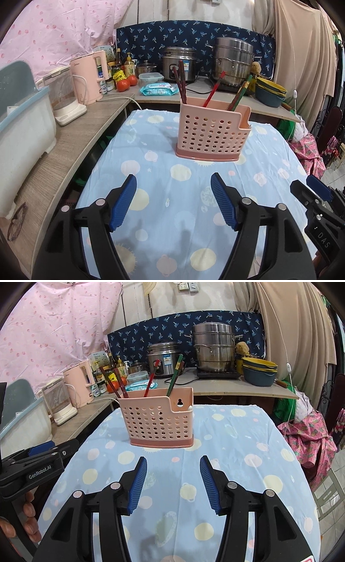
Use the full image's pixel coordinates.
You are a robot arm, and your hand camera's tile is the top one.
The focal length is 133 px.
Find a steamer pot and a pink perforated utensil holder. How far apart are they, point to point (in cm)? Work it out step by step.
Steamer pot: at (233, 62), depth ≈ 63.3 cm
Pink perforated utensil holder: at (211, 135), depth ≈ 30.2 cm
Difference in the image plane ≈ 52.2 cm
Depth difference = 63.3 - 30.2 = 33.1 cm
Straight-line distance = sqrt(difference in the image plane^2 + depth difference^2) = sqrt(52.2^2 + 33.1^2) = 61.8 cm
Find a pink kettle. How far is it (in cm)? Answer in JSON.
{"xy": [90, 77], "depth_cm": 47.6}
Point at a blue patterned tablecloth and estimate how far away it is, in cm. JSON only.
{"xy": [172, 194], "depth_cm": 26.4}
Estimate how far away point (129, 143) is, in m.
0.38
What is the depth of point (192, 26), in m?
0.78
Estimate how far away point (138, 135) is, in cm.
41.0
